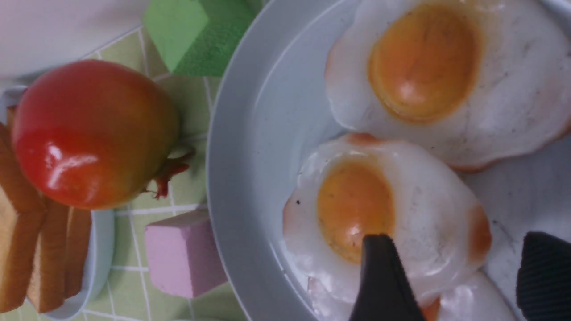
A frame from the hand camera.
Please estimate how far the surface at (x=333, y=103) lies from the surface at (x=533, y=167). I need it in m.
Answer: Around 0.078m.
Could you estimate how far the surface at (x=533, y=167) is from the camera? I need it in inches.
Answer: The camera is 5.4in from the surface at (x=533, y=167).
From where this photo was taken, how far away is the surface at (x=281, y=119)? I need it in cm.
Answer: 19.2cm, roughly.
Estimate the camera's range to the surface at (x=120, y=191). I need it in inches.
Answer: Its depth is about 8.0in.
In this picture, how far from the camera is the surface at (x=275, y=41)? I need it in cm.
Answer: The camera is 18.0cm from the surface at (x=275, y=41).
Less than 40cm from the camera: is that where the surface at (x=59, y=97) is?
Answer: Yep.
